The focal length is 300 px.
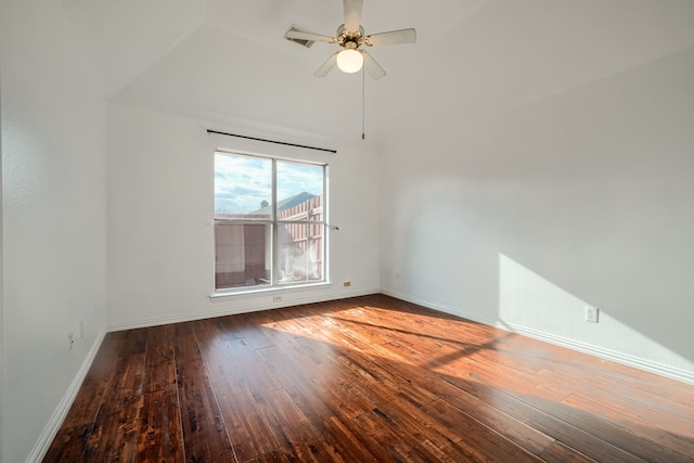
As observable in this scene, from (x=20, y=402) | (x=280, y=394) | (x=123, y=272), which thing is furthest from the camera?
(x=123, y=272)

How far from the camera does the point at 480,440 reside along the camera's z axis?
5.32ft

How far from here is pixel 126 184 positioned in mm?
3277

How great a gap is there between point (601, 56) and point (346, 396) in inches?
133

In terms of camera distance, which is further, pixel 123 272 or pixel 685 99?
pixel 123 272

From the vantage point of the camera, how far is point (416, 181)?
451 centimetres

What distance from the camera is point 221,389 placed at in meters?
2.13

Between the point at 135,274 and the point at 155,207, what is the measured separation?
30.5 inches

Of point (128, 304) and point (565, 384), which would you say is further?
point (128, 304)

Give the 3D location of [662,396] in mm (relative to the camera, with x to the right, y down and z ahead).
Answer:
(2166, 1134, 2072)

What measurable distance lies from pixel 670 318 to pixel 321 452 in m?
2.80

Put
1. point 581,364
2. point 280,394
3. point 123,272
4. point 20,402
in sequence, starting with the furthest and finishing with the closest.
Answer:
point 123,272
point 581,364
point 280,394
point 20,402

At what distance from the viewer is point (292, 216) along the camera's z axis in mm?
4527

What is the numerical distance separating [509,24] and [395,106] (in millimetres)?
1704

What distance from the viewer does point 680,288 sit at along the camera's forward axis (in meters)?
2.30

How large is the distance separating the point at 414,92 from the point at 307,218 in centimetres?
229

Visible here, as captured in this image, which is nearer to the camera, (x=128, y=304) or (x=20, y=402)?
(x=20, y=402)

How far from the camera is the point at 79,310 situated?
224 centimetres

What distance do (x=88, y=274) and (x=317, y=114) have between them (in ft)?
9.97

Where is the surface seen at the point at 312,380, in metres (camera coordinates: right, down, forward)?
(-0.26, 1.12, 2.27)

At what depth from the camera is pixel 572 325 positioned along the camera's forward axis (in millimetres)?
2857

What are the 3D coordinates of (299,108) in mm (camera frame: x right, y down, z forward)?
(-610, -1585, 3898)

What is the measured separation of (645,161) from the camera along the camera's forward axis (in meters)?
2.46
